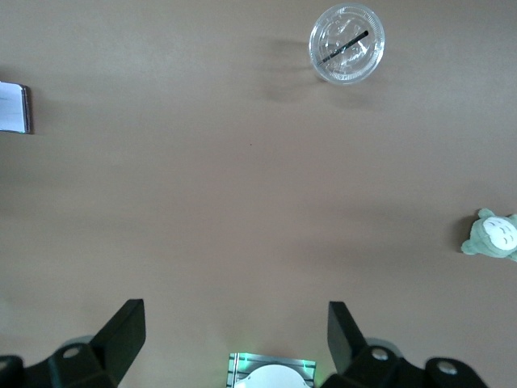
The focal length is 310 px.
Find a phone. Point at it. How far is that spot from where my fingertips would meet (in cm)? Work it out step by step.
Where the fingertips would meet: pixel (239, 309), depth ≈ 16.4 cm
Phone: pixel (14, 112), depth ≈ 56.3 cm
Ahead = object depth − fingertip depth = 56.3 − 16.4 = 39.9 cm
Right of the fingertips ≈ -43.5 cm
Down from the fingertips ≈ -21.0 cm
Distance = √(ahead² + right² + down²) = √(39.9² + (-43.5)² + (-21.0)²) = 62.7 cm
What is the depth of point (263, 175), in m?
0.599
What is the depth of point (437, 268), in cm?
63.7
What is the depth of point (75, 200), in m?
0.623
